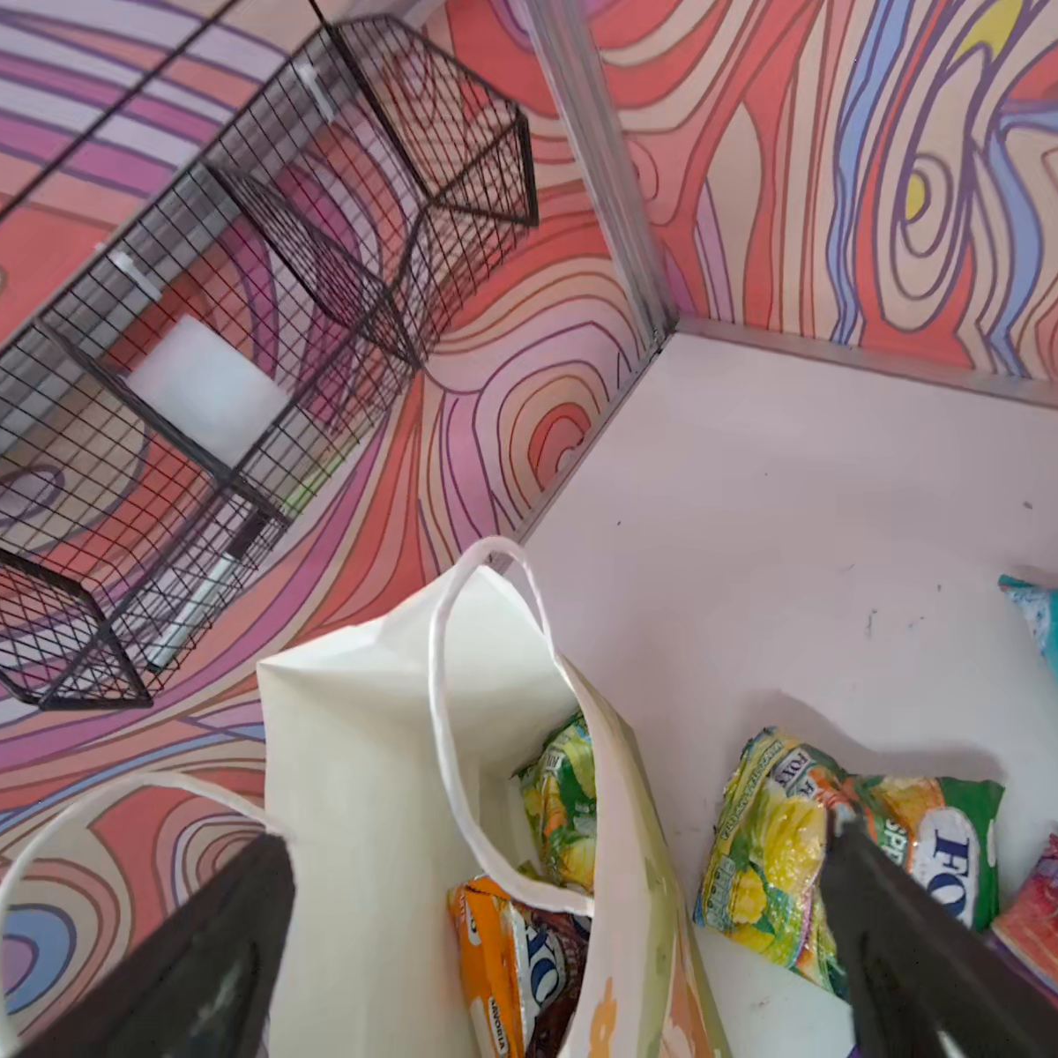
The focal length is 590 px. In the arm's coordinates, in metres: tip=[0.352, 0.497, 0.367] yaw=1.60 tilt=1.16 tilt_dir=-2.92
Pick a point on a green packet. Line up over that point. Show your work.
Green packet: pixel (925, 817)
Where the gripper would land: (793, 982)
Error right in the image ≈ 0.089 m
Error up in the image ≈ 0.066 m
Image right, in the arm's axes = (cos(yaw), sin(yaw)) = (cos(1.60), sin(1.60)) = (-0.029, 1.000)
Image up, in the arm's axes = (-sin(yaw), cos(yaw)) = (-1.000, -0.029)
Move = error right · image right + error up · image up = 0.089 · (-0.029, 1.000) + 0.066 · (-1.000, -0.029) = (-0.069, 0.087) m
Goal = tip + move = (0.352, 0.497) + (-0.069, 0.087) = (0.283, 0.584) m
Distance to move = √((-0.069)² + 0.087²) = 0.111 m
Lined up before moving (within 0.02 m)? 0.111 ≥ 0.02, so no
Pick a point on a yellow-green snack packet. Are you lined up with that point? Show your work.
Yellow-green snack packet: pixel (560, 795)
Where the gripper would land: (793, 982)
Error right in the image ≈ -0.119 m
Error up in the image ≈ 0.092 m
Image right, in the arm's axes = (cos(yaw), sin(yaw)) = (cos(1.60), sin(1.60)) = (-0.029, 1.000)
Image up, in the arm's axes = (-sin(yaw), cos(yaw)) = (-1.000, -0.029)
Move = error right · image right + error up · image up = -0.119 · (-0.029, 1.000) + 0.092 · (-1.000, -0.029) = (-0.089, -0.122) m
Goal = tip + move = (0.352, 0.497) + (-0.089, -0.122) = (0.263, 0.375) m
Distance to move = √((-0.089)² + (-0.122)²) = 0.151 m
Lined up (within 0.02 m)? 0.151 ≥ 0.02, so no
